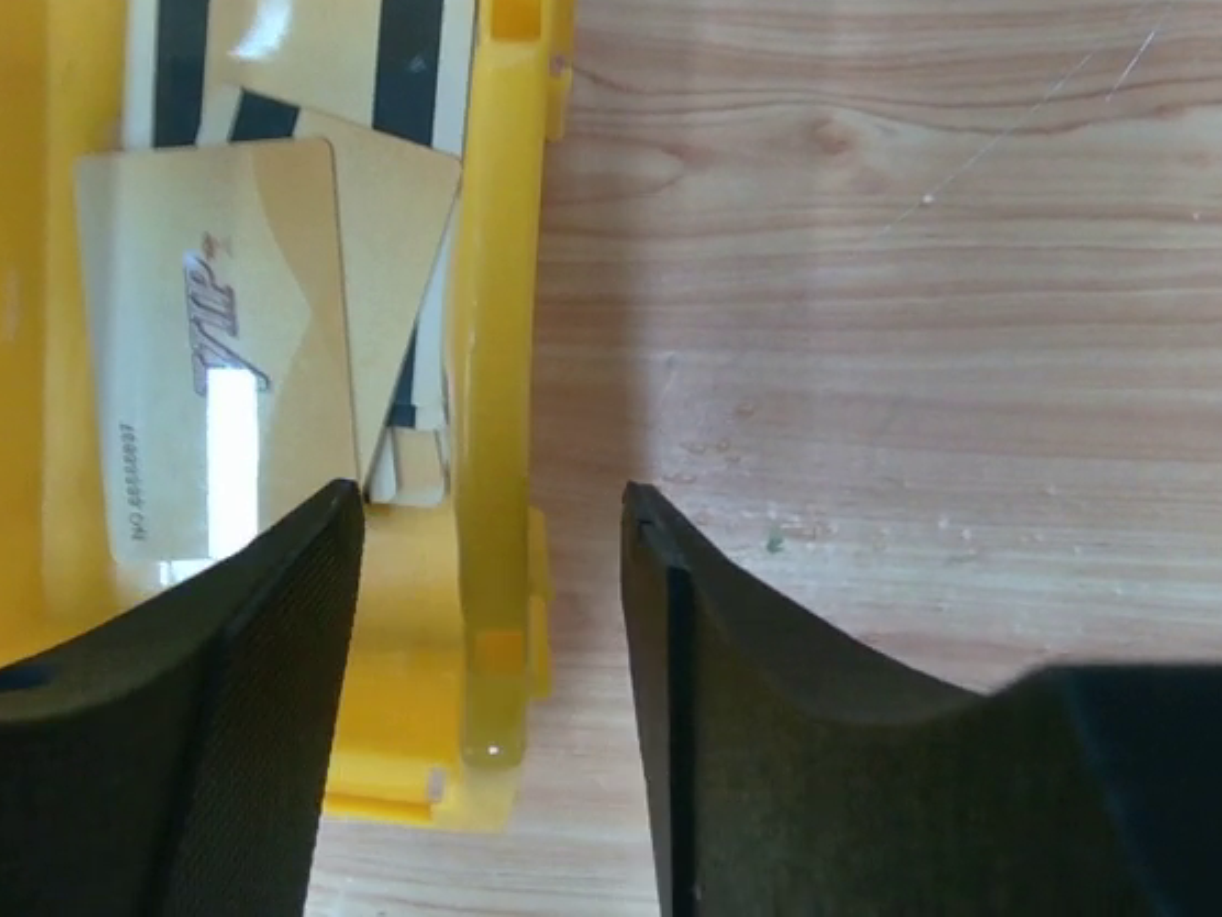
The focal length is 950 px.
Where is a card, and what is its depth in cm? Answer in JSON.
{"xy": [205, 218], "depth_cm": 19.3}
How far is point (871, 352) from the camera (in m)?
0.205
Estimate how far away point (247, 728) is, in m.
0.091
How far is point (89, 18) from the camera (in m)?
0.194
